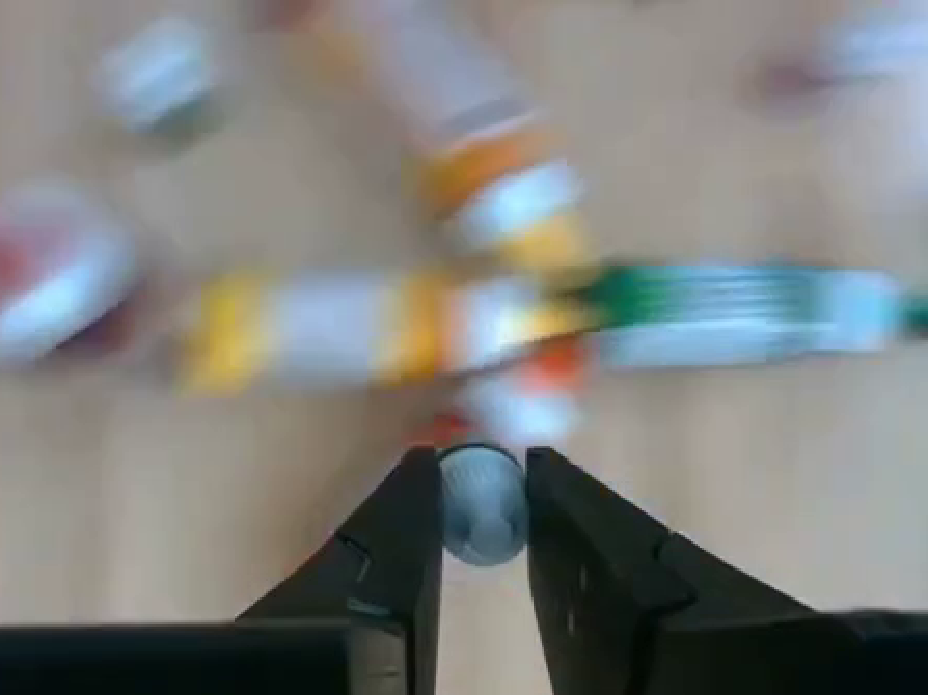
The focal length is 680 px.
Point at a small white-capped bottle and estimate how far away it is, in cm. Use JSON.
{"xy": [482, 505], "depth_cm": 9.7}
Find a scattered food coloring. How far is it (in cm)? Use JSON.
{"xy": [395, 328], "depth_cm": 19.4}
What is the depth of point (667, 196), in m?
0.244
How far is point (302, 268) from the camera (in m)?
0.226
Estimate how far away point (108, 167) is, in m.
0.221
